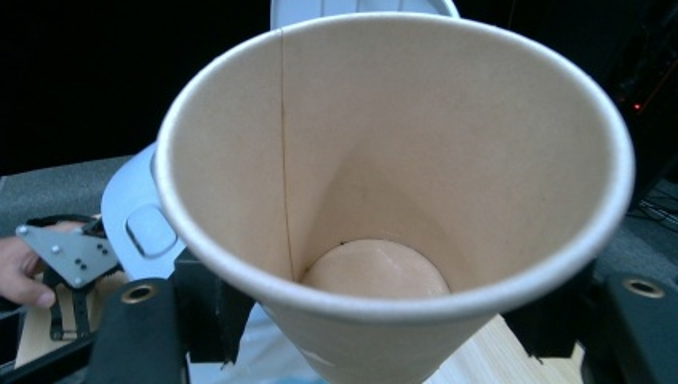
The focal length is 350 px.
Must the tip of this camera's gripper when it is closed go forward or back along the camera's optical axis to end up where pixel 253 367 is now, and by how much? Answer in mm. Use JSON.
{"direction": "forward", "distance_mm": 248}

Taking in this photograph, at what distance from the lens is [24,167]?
1488 millimetres

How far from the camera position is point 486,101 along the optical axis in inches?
3.31

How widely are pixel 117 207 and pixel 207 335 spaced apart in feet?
0.603

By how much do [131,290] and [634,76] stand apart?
82.52 inches

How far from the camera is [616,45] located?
133.2 centimetres

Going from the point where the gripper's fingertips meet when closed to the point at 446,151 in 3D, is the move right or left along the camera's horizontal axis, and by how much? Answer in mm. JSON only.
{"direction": "right", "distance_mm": 22}

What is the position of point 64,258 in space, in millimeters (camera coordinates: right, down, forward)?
(-250, 61, 315)

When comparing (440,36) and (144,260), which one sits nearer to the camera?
(440,36)

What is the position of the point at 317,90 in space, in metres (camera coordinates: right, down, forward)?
(-0.006, -0.027, 0.093)

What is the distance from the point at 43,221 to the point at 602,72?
5.932ft

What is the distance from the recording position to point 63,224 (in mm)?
371

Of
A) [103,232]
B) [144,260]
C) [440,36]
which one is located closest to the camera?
[440,36]

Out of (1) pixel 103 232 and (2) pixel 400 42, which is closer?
(2) pixel 400 42

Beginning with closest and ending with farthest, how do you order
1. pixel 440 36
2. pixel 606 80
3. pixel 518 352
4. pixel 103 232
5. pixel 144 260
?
pixel 440 36 → pixel 144 260 → pixel 103 232 → pixel 518 352 → pixel 606 80

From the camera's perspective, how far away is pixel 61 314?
34.8cm

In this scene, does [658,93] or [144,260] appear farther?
[658,93]

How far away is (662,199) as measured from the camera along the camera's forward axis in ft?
5.364

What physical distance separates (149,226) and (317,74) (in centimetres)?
16.8

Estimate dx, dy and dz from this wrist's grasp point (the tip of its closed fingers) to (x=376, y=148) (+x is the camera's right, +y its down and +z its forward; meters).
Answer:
(0.004, -0.021, 0.002)

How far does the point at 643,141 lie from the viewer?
157.9 centimetres

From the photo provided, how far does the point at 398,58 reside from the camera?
0.090m

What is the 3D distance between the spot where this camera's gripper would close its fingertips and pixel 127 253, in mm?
168

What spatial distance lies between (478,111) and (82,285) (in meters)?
0.374

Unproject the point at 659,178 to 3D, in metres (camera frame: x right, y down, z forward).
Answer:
(1.187, -0.049, 1.276)

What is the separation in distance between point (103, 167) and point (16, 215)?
36.4cm

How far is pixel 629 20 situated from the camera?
1.283m
